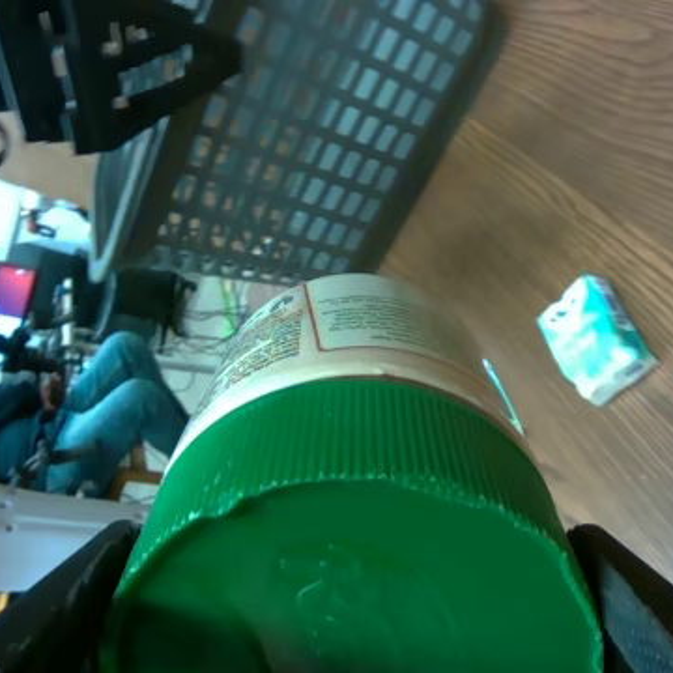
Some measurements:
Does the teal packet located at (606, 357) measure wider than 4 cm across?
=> Yes
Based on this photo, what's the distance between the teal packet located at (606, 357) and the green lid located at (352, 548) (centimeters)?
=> 34.3 cm
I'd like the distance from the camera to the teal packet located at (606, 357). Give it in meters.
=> 0.382 m
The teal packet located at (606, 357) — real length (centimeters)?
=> 7.5 cm
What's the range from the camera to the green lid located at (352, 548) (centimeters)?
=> 7.3 cm
